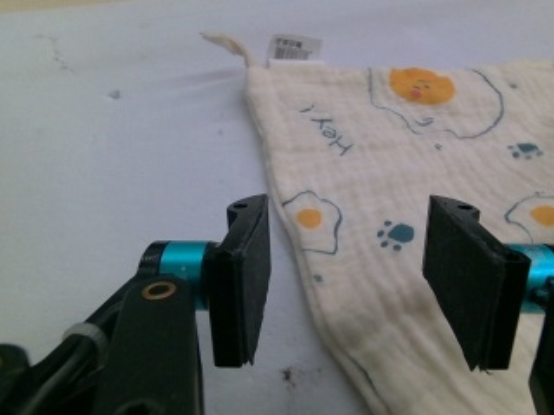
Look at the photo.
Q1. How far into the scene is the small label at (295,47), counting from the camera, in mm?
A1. Looks like 226 millimeters.

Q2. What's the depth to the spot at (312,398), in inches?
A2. That's 4.5 inches.

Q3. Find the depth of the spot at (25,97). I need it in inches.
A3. The camera is 7.5 inches from the spot at (25,97).

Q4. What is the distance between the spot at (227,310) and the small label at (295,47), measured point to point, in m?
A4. About 0.193 meters apart.

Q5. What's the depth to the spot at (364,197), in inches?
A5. It's roughly 6.3 inches from the lens.

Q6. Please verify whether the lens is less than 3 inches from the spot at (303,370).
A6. Nope

